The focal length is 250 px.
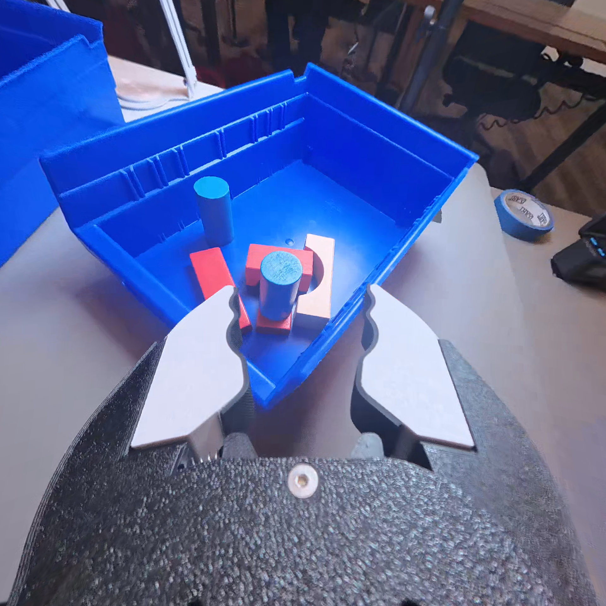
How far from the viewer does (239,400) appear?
0.070 m

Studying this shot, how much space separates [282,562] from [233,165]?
31.2 cm

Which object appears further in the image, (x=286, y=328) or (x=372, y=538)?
(x=286, y=328)

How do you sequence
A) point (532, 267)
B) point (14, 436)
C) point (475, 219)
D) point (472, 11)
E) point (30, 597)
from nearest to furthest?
point (30, 597) → point (14, 436) → point (475, 219) → point (532, 267) → point (472, 11)

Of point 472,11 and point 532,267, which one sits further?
point 472,11

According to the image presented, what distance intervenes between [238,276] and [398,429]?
221 millimetres

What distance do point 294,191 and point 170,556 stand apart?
344 mm

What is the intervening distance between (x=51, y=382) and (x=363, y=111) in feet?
1.256

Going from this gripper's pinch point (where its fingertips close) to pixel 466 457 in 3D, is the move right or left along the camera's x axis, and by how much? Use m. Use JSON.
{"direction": "right", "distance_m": 0.037}

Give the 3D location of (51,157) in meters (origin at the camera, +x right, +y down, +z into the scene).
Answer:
(-0.160, -0.092, 0.162)

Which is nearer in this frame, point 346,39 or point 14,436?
point 14,436

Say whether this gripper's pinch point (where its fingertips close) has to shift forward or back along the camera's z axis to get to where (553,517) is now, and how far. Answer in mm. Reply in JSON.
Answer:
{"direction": "back", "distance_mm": 96}

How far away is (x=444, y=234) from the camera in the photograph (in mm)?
341

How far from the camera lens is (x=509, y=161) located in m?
1.954

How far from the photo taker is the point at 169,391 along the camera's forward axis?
0.235 feet

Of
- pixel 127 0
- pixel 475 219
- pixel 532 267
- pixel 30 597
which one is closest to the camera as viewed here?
pixel 30 597

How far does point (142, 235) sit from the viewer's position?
0.240 metres

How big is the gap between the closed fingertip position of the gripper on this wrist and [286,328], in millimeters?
83

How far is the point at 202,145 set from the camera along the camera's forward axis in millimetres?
236

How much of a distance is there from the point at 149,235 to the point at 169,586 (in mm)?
267

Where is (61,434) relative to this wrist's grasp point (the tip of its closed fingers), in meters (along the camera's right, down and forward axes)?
(-0.167, 0.099, 0.032)

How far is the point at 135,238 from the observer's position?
235mm

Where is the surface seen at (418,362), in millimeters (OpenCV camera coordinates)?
(37, 19, 81)

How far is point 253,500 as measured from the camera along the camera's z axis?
4.7 cm

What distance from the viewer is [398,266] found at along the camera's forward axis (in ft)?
0.986

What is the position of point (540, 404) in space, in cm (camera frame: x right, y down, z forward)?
(22.8, 9.8, 24.5)

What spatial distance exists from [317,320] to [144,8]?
2.376m
